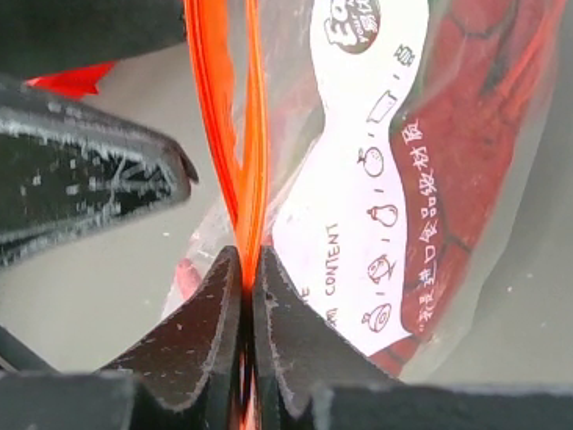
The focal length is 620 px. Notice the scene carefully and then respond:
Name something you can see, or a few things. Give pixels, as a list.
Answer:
- bag (439, 108)
- zip strip (232, 30)

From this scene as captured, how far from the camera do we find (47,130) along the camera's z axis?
0.090m

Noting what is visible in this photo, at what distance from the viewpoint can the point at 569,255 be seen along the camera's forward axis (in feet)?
1.074

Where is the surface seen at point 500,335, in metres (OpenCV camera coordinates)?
(0.117, 0.065, 0.343)

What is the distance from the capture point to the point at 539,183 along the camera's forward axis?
1.086ft

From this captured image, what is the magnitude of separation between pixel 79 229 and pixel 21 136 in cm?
2.1

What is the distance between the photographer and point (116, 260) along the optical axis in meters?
0.448

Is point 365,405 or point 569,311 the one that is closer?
point 365,405

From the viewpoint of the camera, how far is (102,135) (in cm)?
9.4

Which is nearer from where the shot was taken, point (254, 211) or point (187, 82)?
point (254, 211)

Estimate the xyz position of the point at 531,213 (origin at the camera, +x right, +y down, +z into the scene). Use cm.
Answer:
(13.1, -0.1, 33.3)

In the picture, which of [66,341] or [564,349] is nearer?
[564,349]

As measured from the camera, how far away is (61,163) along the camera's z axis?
95mm

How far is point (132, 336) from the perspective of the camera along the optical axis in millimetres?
446

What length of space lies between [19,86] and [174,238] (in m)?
0.339

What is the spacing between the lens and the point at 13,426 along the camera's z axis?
32 millimetres

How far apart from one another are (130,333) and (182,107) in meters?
0.168

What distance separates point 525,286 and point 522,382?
0.170ft
